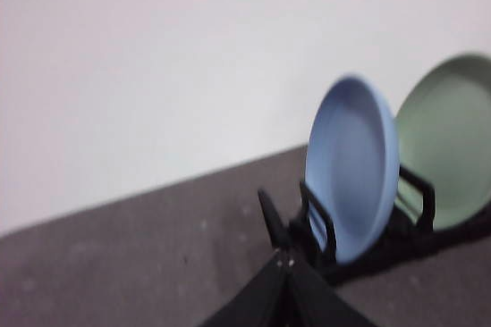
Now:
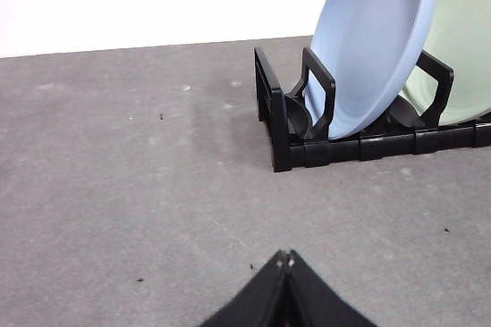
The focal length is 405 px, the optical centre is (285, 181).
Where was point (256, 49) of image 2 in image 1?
[258, 189]
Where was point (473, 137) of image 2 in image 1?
[467, 232]
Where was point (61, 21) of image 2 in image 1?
[86, 182]
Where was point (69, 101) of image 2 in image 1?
[102, 259]
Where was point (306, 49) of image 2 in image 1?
[302, 182]
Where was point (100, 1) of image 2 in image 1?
[118, 158]
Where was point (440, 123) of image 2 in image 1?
[434, 229]
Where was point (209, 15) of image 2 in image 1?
[213, 148]
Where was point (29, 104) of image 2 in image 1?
[68, 269]
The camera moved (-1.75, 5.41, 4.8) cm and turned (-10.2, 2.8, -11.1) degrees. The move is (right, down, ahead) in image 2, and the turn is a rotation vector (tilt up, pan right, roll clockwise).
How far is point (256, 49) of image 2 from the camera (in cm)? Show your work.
Match in image 1: (258, 189)
Lens distortion: small
Without the rotation = (258, 189) rotated by (10.2, -2.8, 11.1) degrees = (244, 109)
Parallax in y = 109 − 49 = 60 px
Pixels from centre = 109 − 181 = -72 px
Depth = (focal length × move down − pixels from centre × move ahead) / parallax = (405 × 5.41 − (-72) × 4.8) / 60 = (2191.05 − (-345.6)) / 60 = 2536.65 / 60 = 42.3 cm
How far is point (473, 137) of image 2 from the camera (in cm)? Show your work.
Match in image 1: (467, 232)
Lens distortion: small
Without the rotation = (467, 232) rotated by (10.2, -2.8, 11.1) degrees = (436, 191)
Parallax in y = 191 − 137 = 54 px
Pixels from centre = 191 − 181 = 10 px
Depth = (focal length × move down − pixels from centre × move ahead) / parallax = (405 × 5.41 − 10 × 4.8) / 54 = (2191.05 − 48) / 54 = 2143.05 / 54 = 39.7 cm
